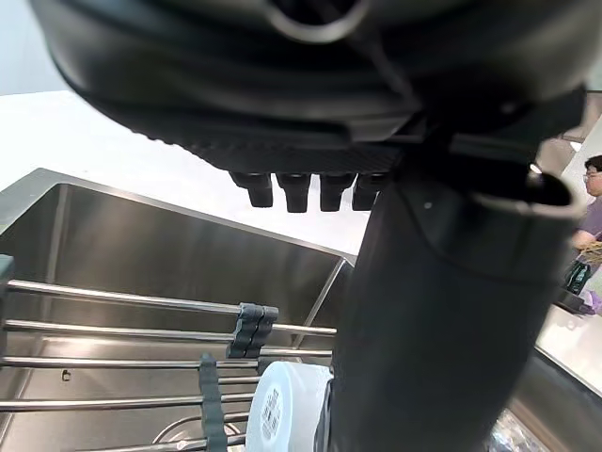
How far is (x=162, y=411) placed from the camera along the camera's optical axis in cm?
18.3

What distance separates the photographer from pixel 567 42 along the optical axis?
0.036 m

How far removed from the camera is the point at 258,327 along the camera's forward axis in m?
0.259

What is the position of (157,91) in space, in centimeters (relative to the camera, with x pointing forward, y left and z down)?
(4.5, 2.5, -2.4)

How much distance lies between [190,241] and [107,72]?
0.343 m

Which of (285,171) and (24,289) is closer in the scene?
(285,171)

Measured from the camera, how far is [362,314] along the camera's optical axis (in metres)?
0.062

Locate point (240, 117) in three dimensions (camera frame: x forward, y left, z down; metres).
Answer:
(0.049, 0.013, -0.021)

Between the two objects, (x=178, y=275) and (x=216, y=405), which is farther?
(x=178, y=275)

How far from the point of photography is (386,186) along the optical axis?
2.36 inches

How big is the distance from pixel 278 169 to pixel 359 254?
0.035 meters

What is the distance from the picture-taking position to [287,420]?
0.160m

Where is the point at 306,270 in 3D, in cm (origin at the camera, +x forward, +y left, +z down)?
(45.9, 1.5, 4.9)

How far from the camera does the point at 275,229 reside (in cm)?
54.2

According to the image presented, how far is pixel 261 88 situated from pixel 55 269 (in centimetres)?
35.7

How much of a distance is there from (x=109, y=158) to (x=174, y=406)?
473 millimetres

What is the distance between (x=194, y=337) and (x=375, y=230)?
0.269 m

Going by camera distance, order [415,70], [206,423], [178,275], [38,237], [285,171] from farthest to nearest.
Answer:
[178,275], [38,237], [206,423], [285,171], [415,70]

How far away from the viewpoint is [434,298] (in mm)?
49

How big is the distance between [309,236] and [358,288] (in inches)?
20.81

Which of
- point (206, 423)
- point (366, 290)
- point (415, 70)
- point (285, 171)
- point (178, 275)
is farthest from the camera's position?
point (178, 275)

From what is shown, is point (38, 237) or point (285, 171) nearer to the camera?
point (285, 171)

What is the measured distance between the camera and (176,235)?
0.349 m
